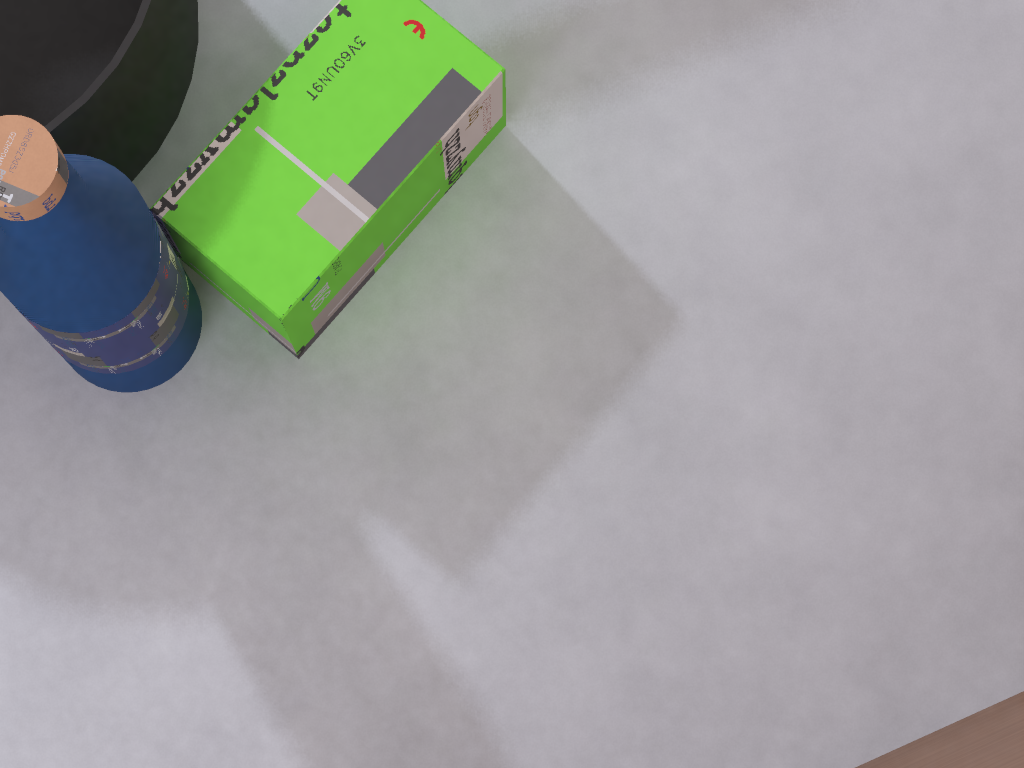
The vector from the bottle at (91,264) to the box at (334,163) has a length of 0.13 metres.
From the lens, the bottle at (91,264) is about 0.79 metres away.
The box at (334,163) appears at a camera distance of 0.89 metres.
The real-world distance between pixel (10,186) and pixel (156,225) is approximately 0.12 metres.
